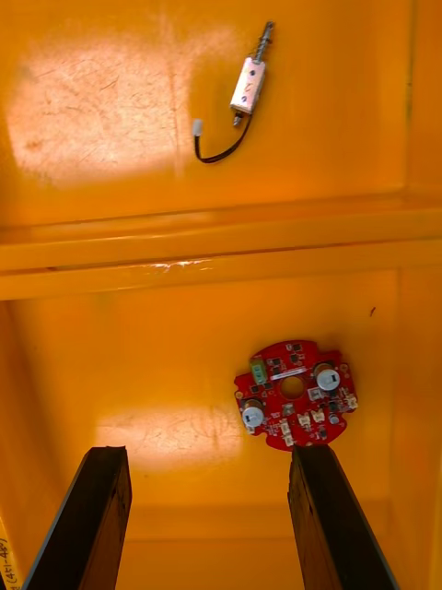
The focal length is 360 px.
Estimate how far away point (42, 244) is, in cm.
20.8
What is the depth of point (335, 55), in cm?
22.6
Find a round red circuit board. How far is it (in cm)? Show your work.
Location: (324, 388)
Opposite edges: (238, 407), (352, 382)
Apparent size = sqrt((352 - 238)^2 + (407 - 382)^2) = 117 px
Actual size ≈ 9.1 cm
Depth = focal length * actual size / apparent size = 360 * 9.1 / 117 = 28.0 cm
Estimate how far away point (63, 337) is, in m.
0.294
